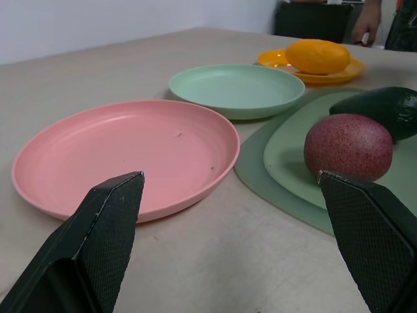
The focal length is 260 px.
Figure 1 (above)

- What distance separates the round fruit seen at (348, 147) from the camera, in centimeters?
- Around 18.1 cm
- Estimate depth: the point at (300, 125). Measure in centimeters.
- Around 29.2 cm
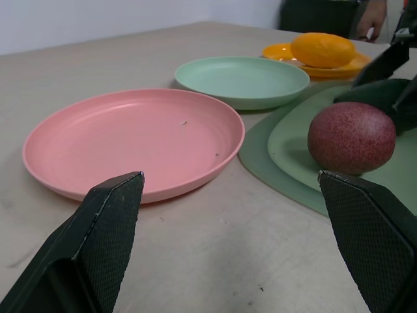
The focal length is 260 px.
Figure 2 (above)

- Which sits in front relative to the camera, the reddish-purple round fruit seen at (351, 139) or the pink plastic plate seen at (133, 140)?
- The reddish-purple round fruit
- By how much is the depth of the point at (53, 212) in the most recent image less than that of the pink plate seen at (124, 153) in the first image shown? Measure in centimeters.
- 7.3 cm
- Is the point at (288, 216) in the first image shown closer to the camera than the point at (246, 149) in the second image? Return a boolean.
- True
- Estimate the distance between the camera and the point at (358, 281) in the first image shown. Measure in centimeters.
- Around 7.6 cm
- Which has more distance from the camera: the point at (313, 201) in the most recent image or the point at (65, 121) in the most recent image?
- The point at (65, 121) in the most recent image
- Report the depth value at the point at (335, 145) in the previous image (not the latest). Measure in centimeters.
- Around 18.4 cm
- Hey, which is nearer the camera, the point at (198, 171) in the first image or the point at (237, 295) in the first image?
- The point at (237, 295) in the first image
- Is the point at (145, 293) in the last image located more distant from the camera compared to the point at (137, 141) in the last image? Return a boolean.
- False
